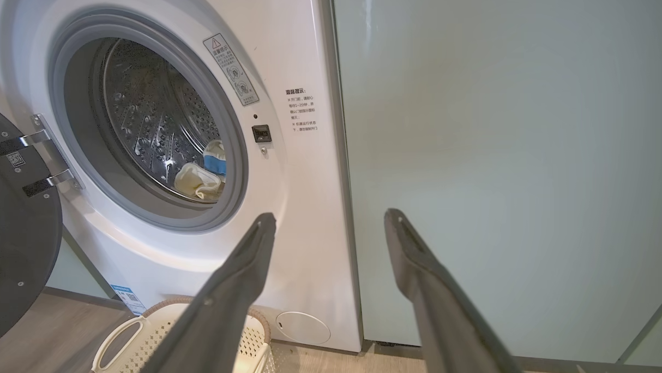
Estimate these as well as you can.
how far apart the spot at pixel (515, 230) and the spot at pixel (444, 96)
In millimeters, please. approximately 186 millimeters
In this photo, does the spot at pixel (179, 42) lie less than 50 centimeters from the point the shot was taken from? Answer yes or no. yes
